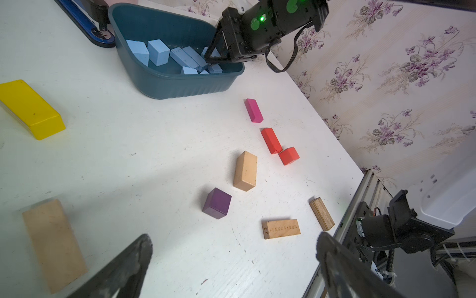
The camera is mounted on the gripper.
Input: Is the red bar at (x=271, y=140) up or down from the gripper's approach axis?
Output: down
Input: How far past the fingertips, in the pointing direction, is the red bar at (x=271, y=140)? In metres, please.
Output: 0.294
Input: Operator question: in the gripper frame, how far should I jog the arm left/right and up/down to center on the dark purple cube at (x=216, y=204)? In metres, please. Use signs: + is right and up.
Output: [-0.027, -0.087]
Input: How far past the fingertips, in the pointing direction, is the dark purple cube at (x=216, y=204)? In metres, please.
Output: 0.115
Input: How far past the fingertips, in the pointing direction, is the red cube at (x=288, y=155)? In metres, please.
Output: 0.270
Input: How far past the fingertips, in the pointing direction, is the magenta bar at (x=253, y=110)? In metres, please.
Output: 0.346
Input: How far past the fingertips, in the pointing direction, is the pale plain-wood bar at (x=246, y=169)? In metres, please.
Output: 0.181
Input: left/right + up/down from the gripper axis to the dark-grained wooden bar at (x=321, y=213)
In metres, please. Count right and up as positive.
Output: [0.186, -0.194]
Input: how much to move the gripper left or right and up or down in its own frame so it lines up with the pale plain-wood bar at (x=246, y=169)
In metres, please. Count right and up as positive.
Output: [0.019, -0.078]
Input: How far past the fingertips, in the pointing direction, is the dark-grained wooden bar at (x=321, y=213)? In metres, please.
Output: 0.196
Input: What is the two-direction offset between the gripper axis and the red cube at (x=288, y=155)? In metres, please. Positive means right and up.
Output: [0.123, -0.102]
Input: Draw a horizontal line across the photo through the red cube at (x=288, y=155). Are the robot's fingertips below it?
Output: yes
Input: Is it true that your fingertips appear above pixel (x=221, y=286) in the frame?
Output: yes
